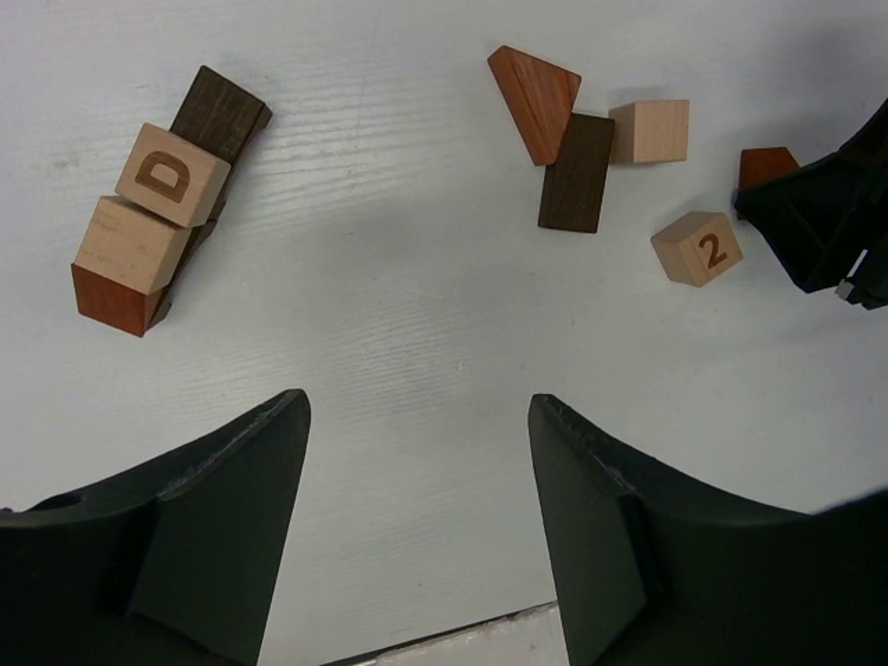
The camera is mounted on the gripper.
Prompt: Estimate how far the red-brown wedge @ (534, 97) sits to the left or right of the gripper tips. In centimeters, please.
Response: right: 5.0 centimeters

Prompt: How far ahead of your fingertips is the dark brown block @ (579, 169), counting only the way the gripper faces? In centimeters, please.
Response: 16.6 centimeters

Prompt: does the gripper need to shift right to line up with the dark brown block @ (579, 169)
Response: yes

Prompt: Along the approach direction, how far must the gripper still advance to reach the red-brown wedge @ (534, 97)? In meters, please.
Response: 0.169 meters

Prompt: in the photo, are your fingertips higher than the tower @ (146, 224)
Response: no

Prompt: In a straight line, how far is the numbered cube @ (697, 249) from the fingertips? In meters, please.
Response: 0.211 meters

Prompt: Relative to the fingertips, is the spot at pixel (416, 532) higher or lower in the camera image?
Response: lower

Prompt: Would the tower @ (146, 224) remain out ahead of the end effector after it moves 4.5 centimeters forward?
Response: yes

